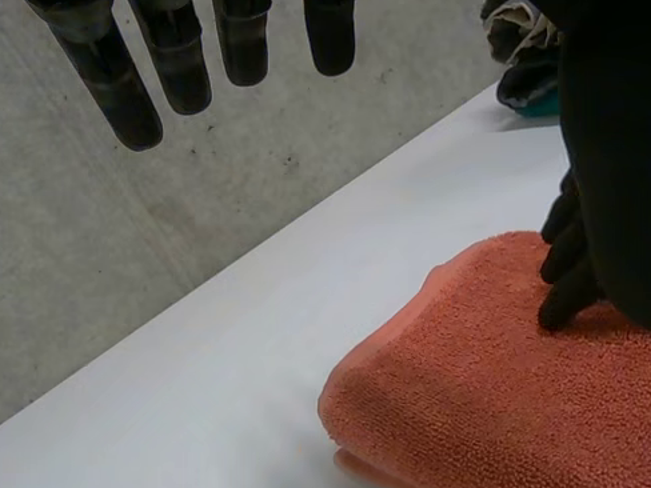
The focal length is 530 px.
shallower of the spot at (134,476) and the spot at (22,311): the spot at (134,476)
more remote of the spot at (270,275) and the spot at (336,432): the spot at (270,275)
deeper of the spot at (384,284) and the spot at (42,51): the spot at (42,51)
lens-to-spot at (98,412) distance: 0.506 m
